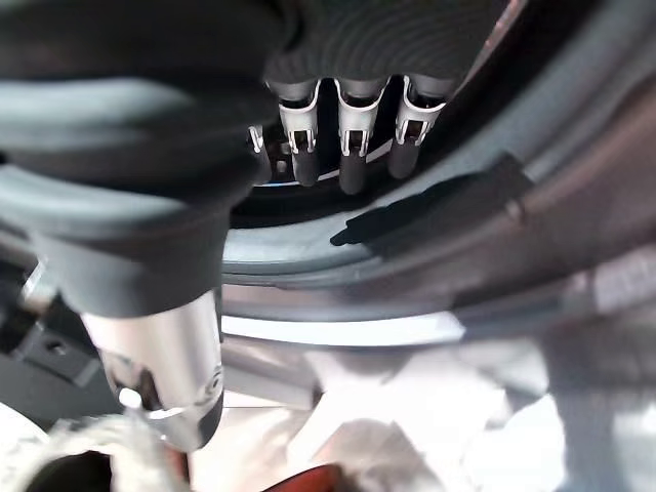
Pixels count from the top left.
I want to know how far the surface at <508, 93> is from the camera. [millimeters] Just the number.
126
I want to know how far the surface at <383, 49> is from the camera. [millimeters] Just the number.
65
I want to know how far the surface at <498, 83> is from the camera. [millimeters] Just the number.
129
